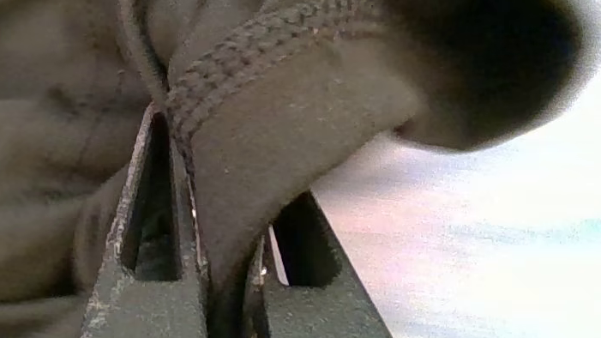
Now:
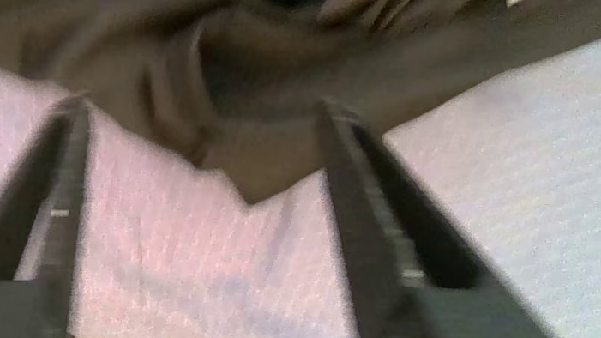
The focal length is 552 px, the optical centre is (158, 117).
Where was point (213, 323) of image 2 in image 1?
out of view
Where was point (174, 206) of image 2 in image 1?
out of view
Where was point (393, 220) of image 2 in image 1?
on the gripper
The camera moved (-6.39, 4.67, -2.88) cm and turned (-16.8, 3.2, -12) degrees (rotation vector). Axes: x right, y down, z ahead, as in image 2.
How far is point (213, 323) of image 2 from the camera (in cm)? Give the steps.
Match in image 1: out of view, so can't triangulate
Estimated depth: about 24.5 cm
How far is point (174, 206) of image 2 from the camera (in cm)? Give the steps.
Match in image 1: out of view, so can't triangulate
Estimated depth: about 23.6 cm
